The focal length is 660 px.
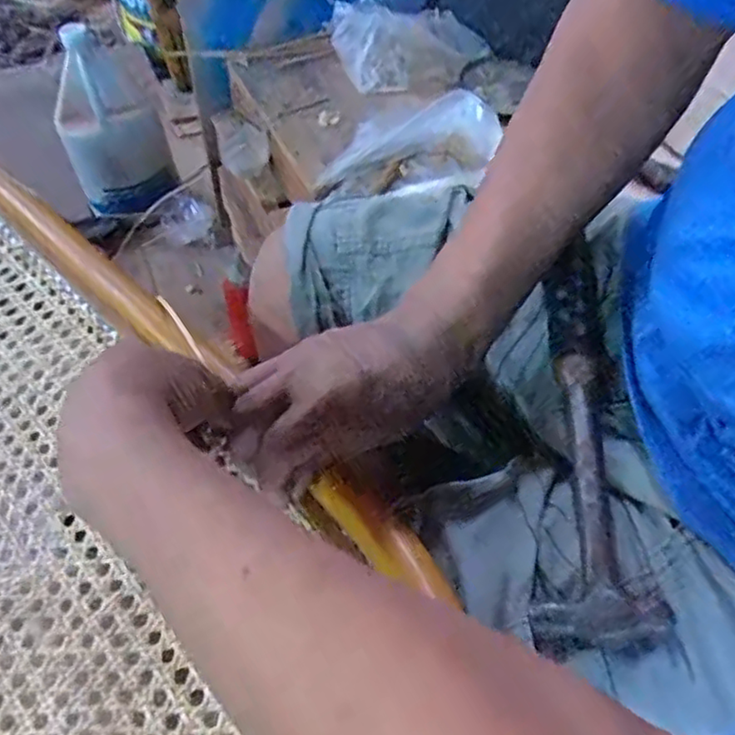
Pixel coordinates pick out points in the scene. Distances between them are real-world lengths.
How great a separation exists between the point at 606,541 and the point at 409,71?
0.648 m

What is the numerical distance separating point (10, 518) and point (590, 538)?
1.025 ft

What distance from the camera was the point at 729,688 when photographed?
0.855 ft

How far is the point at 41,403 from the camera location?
406mm

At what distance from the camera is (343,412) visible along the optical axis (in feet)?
1.020

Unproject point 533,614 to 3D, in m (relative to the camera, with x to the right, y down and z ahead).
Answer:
(0.070, 0.105, 0.284)

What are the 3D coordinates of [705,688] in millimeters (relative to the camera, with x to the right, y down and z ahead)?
(130, 124, 262)

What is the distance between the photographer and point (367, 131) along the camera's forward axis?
2.260ft

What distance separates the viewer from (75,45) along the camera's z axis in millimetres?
902

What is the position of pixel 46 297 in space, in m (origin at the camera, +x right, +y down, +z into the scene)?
(-0.225, -0.049, 0.451)

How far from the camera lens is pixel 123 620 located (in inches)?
12.69

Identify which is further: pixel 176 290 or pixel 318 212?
pixel 176 290

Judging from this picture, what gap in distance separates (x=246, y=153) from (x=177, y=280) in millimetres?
294

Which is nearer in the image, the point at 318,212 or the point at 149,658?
the point at 149,658

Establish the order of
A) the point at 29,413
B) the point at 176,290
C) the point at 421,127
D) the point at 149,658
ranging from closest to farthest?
the point at 149,658, the point at 29,413, the point at 421,127, the point at 176,290

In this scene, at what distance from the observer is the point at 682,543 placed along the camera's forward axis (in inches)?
11.33

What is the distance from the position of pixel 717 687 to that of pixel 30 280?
1.526 ft

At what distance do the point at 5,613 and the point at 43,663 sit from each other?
0.040 metres

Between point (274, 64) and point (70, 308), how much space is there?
0.502 m

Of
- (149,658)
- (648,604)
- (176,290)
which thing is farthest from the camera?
(176,290)

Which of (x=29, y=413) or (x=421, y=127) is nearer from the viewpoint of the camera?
(x=29, y=413)

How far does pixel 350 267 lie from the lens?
442mm

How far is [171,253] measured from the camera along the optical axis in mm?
1009
